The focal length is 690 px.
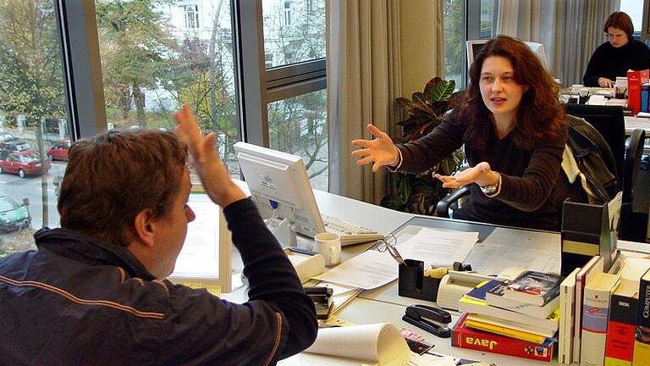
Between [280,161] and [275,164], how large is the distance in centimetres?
3

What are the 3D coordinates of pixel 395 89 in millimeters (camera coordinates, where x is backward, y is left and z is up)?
(-4129, -420, 556)

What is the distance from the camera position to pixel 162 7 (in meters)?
2.93

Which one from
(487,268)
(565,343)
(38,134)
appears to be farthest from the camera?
(38,134)

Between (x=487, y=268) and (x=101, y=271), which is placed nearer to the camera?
(x=101, y=271)

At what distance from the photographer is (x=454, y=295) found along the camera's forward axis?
1.80 metres

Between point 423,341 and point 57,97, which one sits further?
point 57,97

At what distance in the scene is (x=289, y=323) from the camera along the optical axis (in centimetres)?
117

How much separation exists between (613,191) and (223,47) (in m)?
1.86

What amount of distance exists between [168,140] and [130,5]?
185cm

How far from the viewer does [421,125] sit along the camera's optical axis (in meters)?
3.97

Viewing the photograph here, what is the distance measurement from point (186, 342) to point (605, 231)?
1.12 meters

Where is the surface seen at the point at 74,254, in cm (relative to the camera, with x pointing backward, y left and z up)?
(-101, 36, -10)

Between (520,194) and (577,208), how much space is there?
1.86ft

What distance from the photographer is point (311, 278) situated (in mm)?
2020

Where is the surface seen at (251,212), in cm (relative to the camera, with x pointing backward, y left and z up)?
(-124, 13, -5)

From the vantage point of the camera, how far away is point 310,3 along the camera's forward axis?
3.77 meters

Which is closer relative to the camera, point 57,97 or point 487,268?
point 487,268

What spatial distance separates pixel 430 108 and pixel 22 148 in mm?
2276

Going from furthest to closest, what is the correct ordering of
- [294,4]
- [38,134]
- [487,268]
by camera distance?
[294,4] → [38,134] → [487,268]

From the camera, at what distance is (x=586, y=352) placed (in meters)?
1.52

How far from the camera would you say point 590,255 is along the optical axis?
1.69 metres

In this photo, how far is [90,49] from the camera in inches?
97.7
